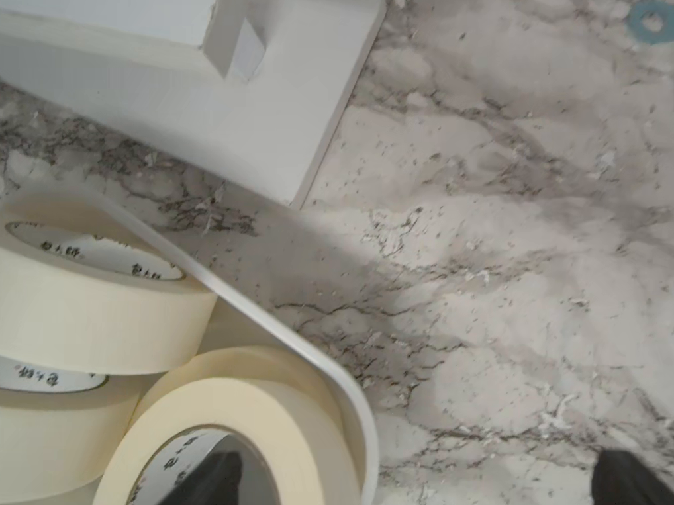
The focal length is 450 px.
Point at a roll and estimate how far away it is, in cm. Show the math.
Pixel: (52, 296)
Edge pixels: (48, 368), (84, 232)
Size in pixels = √((84 - 48)² + (368 - 232)²) = 141 px
True size ≈ 5.6 cm
Depth = focal length × true size / size in pixels = 450 × 5.6 / 141 = 17.9 cm
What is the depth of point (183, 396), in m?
0.18
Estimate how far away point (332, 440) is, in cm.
18.8
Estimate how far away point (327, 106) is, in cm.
28.4
